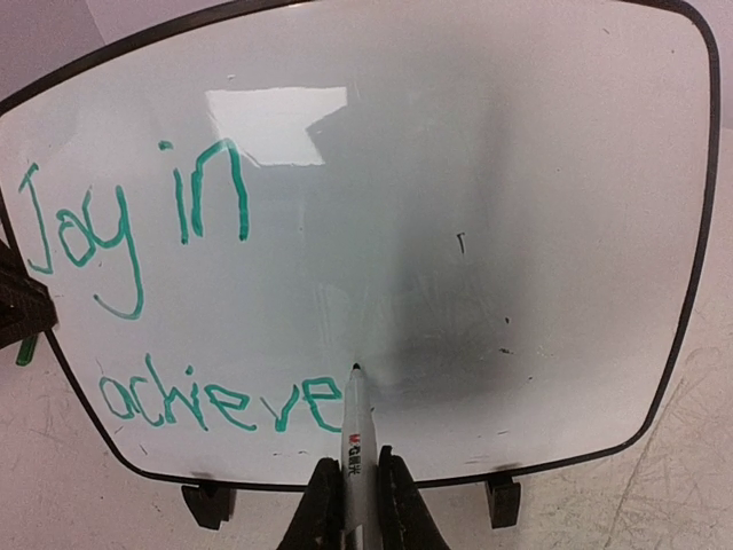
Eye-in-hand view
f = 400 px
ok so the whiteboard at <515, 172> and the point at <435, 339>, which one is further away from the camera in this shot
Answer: The point at <435, 339> sits farther back.
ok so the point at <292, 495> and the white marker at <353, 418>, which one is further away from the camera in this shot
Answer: The point at <292, 495> sits farther back.
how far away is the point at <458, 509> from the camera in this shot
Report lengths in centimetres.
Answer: About 18.7 cm from the camera.
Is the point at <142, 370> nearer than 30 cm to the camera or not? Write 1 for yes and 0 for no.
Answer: 1
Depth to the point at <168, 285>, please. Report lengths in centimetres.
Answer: I'd estimate 13.9 cm.
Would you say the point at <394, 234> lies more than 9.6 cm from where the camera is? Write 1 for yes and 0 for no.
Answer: 1
